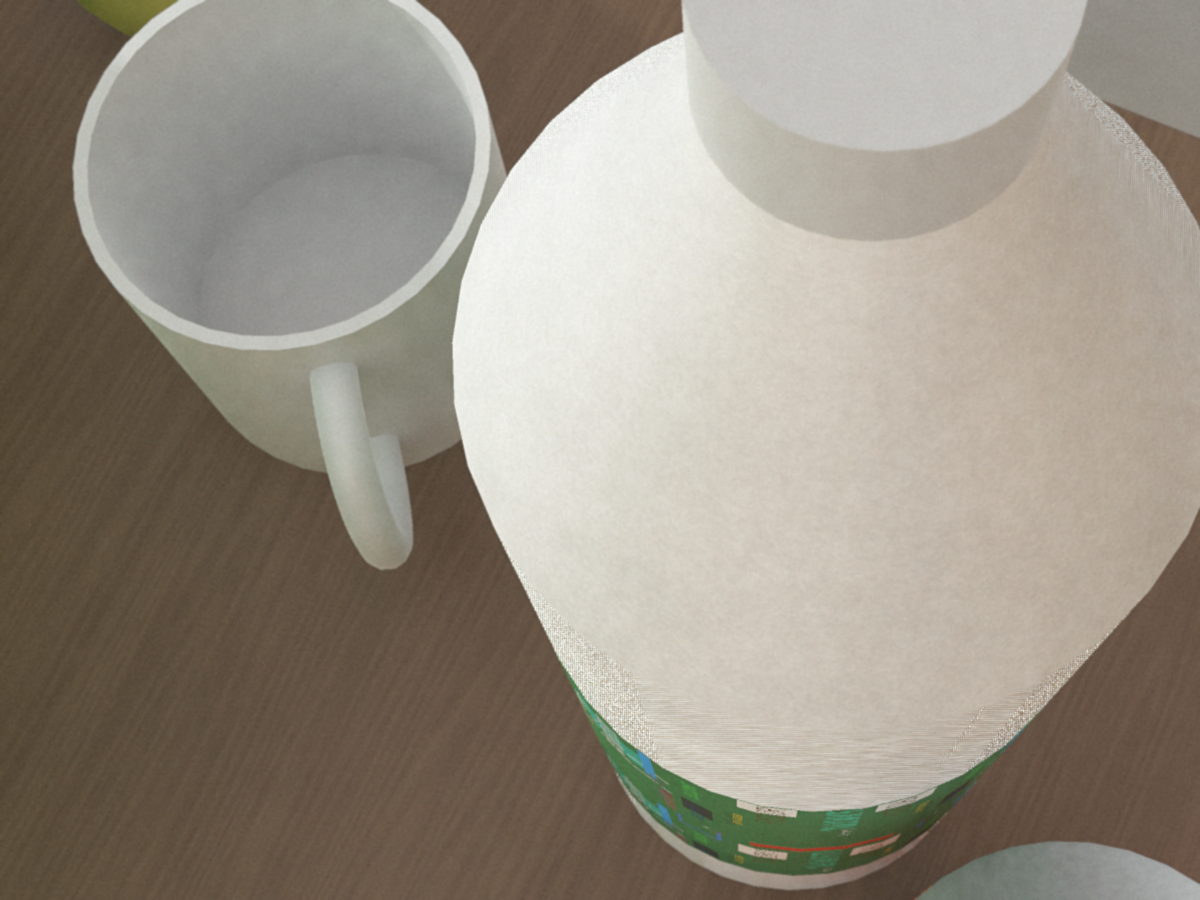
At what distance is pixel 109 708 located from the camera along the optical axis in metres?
0.444

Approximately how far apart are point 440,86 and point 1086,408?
0.269m

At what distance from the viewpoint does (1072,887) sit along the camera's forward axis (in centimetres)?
27.4

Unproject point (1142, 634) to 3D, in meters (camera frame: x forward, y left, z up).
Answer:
(0.431, -0.126, -0.043)

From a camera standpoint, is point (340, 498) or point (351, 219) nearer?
point (340, 498)

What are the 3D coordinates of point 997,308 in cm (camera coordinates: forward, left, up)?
(16.2, -3.5, 1.2)

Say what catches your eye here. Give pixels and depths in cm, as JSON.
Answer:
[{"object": "bottle", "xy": [831, 409], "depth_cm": 16.6}]

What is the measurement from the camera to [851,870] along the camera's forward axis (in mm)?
388

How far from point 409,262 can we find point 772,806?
9.15 inches

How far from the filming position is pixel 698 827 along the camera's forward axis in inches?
13.27

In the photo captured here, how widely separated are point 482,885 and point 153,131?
18.7 cm

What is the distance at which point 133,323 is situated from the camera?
0.474m

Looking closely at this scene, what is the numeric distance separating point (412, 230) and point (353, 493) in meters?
0.112

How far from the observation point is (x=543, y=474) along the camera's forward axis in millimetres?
196

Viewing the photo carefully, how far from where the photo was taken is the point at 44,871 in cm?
43.4

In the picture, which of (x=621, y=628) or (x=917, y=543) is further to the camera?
(x=621, y=628)

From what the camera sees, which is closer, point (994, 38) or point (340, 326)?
point (994, 38)

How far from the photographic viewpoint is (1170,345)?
0.620 ft
